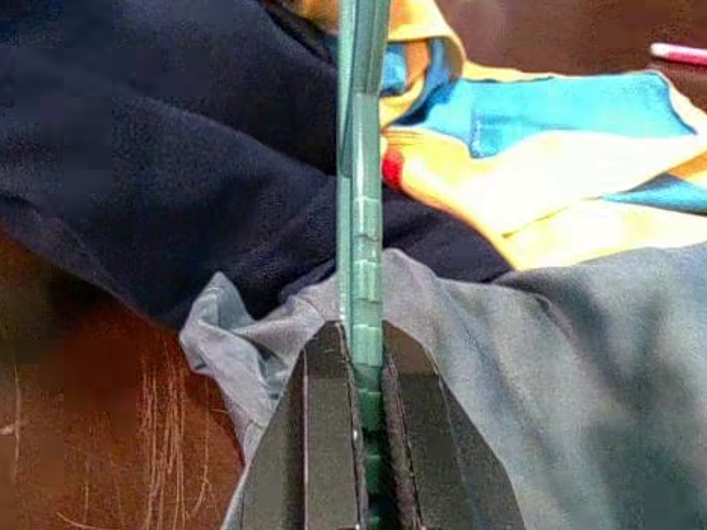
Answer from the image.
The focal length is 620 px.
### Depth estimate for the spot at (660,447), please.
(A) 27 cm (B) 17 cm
B

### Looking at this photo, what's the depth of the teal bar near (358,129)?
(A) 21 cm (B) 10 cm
B

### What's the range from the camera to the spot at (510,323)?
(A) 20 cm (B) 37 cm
A

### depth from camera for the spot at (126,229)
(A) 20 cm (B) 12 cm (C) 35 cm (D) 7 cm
A

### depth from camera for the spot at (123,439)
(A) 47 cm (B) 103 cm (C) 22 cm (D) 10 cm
C

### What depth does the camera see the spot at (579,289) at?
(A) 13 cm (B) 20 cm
B

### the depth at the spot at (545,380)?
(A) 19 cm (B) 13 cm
A

